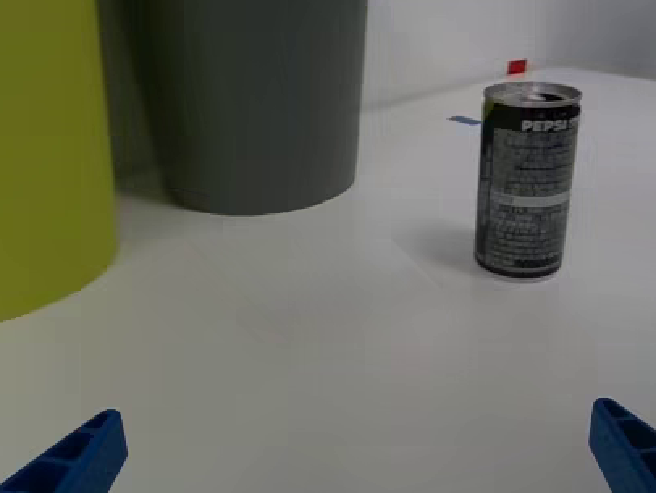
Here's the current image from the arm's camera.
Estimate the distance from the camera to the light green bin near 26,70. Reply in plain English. The distance between the camera and the light green bin near 26,70 comes out to 30.4 cm.
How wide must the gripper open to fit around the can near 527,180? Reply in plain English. The can near 527,180 is approximately 5.1 cm in width.
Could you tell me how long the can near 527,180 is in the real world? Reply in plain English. The actual length of the can near 527,180 is close to 11.2 cm.
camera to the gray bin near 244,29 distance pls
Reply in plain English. The gray bin near 244,29 lies at roughly 39.7 cm from the camera.
